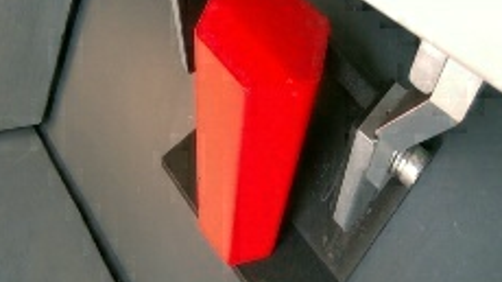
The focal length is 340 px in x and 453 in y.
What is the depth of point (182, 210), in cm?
26.3
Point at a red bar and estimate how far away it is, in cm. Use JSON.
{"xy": [260, 47], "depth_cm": 11.4}
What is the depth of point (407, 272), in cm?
18.1
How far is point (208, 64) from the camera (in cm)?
11.8
